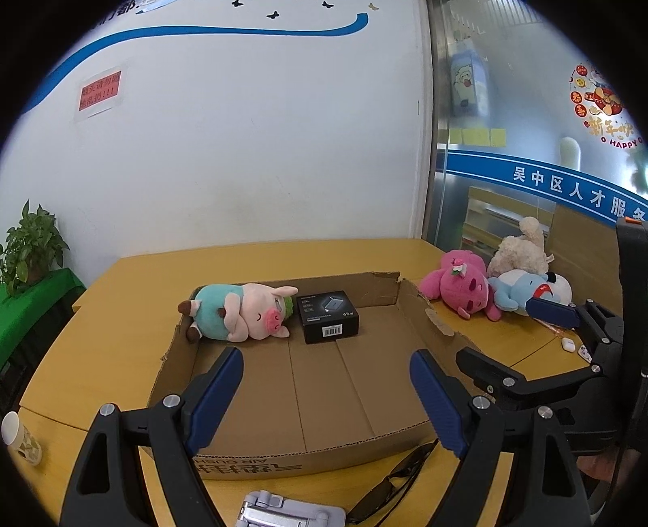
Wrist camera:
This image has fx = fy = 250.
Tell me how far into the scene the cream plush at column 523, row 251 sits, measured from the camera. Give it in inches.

19 inches

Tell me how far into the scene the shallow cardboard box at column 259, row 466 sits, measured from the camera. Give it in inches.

7 inches

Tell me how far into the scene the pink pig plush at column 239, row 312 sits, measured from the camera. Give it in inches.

15 inches

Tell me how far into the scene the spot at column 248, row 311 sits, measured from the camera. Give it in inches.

15 inches

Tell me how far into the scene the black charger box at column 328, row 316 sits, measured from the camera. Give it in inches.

16 inches

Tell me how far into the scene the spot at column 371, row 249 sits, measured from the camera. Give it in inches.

35 inches

